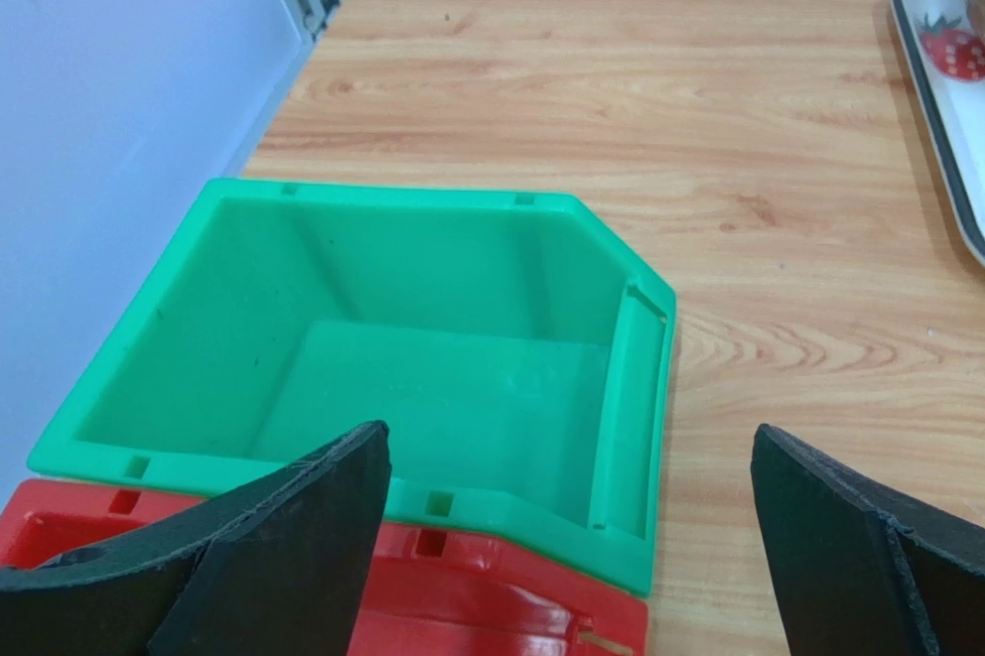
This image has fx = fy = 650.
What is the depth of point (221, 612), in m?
0.08
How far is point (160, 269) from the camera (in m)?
0.22
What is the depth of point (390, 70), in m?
0.41
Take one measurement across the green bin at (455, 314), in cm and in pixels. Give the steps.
Real size ≈ 18.2 cm
Edges: (133, 300), (664, 408)
Size in pixels = sqrt((664 - 133)^2 + (408 - 300)^2) = 542 px
